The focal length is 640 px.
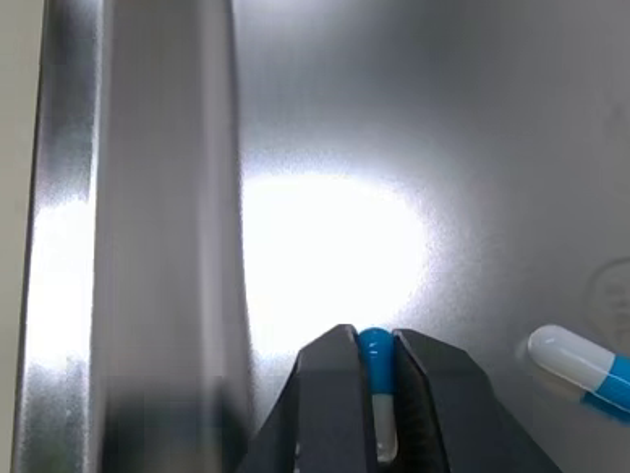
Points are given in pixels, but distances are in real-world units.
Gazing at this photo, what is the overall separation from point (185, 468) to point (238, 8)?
95 millimetres

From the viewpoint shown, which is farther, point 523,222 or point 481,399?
point 523,222

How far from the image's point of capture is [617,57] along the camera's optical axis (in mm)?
131

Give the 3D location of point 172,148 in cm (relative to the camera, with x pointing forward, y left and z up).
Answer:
(11.6, 2.6, 1.6)

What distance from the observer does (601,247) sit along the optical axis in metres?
0.113

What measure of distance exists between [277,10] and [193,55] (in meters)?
0.022

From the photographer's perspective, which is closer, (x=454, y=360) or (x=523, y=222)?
(x=454, y=360)

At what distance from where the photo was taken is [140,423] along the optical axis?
87mm

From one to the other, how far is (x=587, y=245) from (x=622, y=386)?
2.8 centimetres

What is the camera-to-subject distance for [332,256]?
11.4 centimetres

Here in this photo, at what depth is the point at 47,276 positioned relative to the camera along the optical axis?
87mm

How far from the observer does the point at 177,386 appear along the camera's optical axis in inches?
3.84

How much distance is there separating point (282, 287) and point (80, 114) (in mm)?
43

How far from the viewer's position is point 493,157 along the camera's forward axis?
4.78 inches

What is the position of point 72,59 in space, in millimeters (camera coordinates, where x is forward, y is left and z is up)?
(104, 39, 28)

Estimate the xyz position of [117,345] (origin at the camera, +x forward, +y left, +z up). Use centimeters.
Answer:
(8.7, 2.8, -1.5)

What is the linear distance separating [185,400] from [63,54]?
5.9cm

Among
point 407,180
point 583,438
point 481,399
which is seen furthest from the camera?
point 407,180

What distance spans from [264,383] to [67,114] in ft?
0.173

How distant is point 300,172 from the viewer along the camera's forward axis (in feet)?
0.398

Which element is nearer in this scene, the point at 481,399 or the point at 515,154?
the point at 481,399

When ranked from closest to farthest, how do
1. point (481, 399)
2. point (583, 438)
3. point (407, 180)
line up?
point (481, 399) → point (583, 438) → point (407, 180)

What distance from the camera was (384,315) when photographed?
0.109 m
